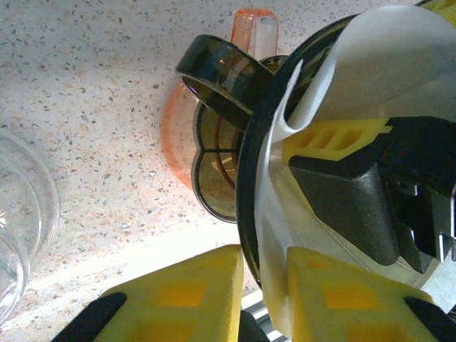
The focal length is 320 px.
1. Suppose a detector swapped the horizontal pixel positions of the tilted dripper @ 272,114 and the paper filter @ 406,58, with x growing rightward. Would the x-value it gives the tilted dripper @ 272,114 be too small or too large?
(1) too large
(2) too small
1
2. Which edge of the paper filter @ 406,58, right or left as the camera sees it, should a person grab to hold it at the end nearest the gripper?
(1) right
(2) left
2
